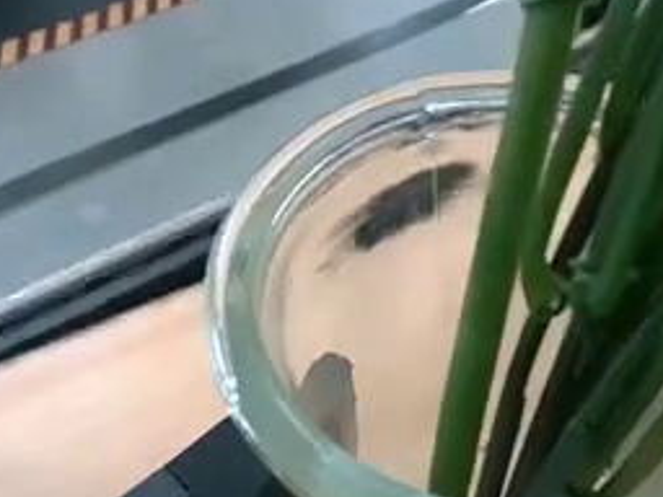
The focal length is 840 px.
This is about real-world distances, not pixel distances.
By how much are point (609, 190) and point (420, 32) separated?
2044mm

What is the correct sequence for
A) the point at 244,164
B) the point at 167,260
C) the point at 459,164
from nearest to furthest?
the point at 459,164 → the point at 167,260 → the point at 244,164

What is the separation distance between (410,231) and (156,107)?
1813 mm

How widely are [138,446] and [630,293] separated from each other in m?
0.20

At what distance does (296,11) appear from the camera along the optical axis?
2.08 meters

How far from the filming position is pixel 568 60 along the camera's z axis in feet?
0.21

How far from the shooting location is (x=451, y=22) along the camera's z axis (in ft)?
6.77

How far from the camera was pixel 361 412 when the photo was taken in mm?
115

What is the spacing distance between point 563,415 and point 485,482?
0.043 ft

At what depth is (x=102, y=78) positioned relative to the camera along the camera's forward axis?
191.9 cm

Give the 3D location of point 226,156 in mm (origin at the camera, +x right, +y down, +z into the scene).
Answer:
(-209, -187, 1744)

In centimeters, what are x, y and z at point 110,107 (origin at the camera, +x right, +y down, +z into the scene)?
(-47.1, -30.4, 185.7)

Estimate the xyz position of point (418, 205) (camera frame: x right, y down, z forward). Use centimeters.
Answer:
(1.1, -0.5, 10.4)

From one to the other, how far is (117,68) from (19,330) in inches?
68.26

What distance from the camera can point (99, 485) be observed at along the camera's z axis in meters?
0.23

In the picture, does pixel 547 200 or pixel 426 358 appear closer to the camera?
pixel 547 200

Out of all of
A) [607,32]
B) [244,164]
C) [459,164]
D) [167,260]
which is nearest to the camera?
[607,32]

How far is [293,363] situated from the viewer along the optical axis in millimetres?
91

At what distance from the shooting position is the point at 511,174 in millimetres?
69

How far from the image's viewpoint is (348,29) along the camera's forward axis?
2.02 metres

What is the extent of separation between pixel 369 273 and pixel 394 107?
22mm

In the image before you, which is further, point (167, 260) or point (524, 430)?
point (167, 260)

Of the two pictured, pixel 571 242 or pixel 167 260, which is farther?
pixel 167 260
